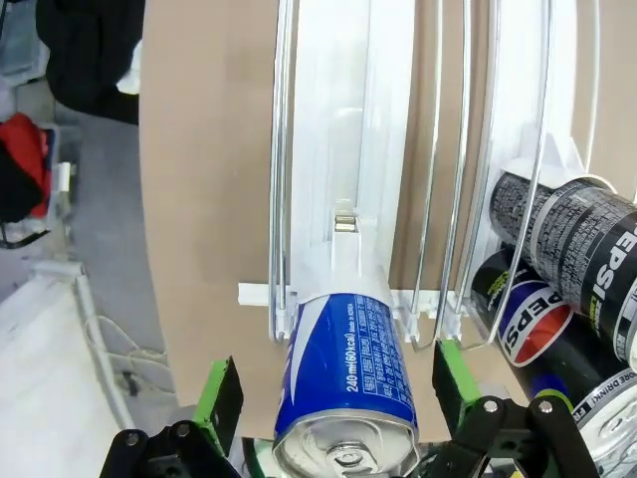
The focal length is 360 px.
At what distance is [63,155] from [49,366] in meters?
0.809

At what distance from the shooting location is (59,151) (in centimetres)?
95.3

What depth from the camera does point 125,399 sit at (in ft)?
4.915

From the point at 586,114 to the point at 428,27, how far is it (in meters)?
0.128

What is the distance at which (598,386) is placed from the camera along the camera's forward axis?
0.349 ft

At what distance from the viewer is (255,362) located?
272 mm

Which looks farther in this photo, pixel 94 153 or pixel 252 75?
pixel 94 153

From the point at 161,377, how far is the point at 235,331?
1.416 metres

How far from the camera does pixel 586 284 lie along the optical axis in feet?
0.372

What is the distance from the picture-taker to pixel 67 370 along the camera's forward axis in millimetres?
1167

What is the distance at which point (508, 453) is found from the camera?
3.31 inches

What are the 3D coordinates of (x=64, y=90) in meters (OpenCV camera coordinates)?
(-0.572, -0.367, 0.577)

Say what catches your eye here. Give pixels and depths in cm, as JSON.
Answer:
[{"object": "black cans", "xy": [567, 250], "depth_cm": 12.7}, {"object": "blue can", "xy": [348, 378], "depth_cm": 10.7}]

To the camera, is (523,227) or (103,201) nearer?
(523,227)

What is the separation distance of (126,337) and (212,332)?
135.2 cm

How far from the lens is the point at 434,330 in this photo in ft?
0.830

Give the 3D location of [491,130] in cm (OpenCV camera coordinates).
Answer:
(10.1, -7.7, 19.5)

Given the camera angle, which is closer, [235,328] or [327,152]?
[327,152]
